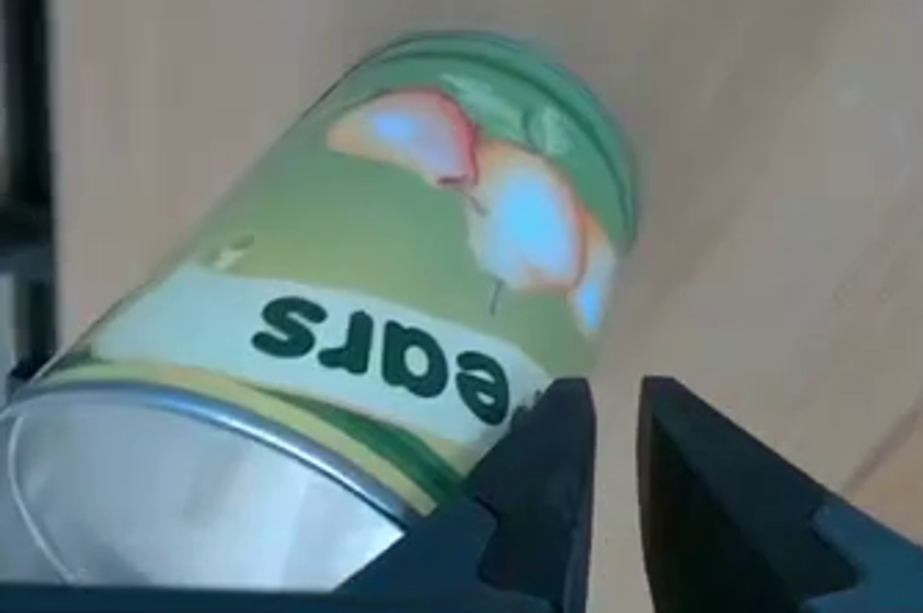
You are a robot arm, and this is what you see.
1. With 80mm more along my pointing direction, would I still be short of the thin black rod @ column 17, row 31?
yes
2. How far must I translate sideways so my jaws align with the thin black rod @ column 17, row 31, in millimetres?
left 131
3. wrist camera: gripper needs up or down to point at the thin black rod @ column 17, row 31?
up
